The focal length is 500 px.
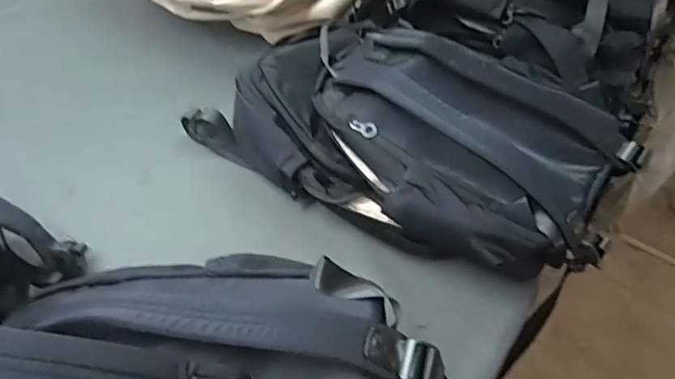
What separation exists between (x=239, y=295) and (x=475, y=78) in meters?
0.44

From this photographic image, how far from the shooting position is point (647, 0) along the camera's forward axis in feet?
2.50

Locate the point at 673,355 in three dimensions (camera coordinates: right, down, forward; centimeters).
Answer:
(99.6, 49.3, 153.0)

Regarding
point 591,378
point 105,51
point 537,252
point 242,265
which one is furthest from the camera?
point 591,378

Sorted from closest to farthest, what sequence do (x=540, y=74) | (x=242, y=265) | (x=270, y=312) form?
(x=270, y=312), (x=242, y=265), (x=540, y=74)

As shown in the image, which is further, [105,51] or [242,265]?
[105,51]

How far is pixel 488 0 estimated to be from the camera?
0.79 metres

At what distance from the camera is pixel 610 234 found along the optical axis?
5.578ft

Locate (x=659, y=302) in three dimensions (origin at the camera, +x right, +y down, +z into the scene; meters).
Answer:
(1.014, 0.356, 1.624)

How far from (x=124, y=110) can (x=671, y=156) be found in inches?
60.22

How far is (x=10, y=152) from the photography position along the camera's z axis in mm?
716

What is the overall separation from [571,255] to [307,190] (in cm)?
30.6

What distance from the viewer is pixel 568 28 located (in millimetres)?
779

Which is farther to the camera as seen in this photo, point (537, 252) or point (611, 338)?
point (611, 338)

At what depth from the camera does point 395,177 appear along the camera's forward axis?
1.927 ft

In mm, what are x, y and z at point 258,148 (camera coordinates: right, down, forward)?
(-102, -53, 648)

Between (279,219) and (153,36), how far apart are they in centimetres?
56.8

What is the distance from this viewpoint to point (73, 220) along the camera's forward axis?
606mm

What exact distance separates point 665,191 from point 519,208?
6.336 feet

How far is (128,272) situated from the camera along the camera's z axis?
1.667ft

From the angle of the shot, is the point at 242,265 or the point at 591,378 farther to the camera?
the point at 591,378

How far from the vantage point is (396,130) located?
624mm

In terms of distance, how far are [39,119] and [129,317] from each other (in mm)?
538
